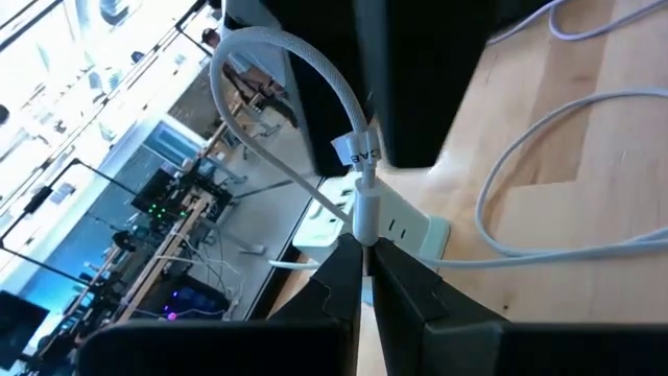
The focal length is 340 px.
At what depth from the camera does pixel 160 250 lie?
2.76 m

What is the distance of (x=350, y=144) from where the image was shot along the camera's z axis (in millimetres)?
96

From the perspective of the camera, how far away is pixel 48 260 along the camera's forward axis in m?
3.36

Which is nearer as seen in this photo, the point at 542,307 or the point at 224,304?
the point at 542,307

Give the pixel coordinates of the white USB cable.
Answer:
(367, 204)

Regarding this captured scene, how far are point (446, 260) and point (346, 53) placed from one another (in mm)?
187

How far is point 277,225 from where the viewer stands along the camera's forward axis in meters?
3.21

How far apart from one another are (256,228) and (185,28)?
9.162 ft

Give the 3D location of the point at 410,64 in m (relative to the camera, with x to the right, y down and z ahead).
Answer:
(0.014, -0.024, 0.065)

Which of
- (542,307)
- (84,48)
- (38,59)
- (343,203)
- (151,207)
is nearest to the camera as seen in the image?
(542,307)

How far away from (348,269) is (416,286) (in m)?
0.02

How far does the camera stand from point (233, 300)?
9.510 feet

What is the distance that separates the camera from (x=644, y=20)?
24.3 centimetres

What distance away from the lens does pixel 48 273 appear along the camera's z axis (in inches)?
129.44

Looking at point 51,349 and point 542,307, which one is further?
point 51,349

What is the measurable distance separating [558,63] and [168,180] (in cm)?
394.0

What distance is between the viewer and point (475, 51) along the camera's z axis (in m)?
0.07

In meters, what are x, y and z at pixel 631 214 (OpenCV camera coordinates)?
(0.155, 0.013, 0.175)
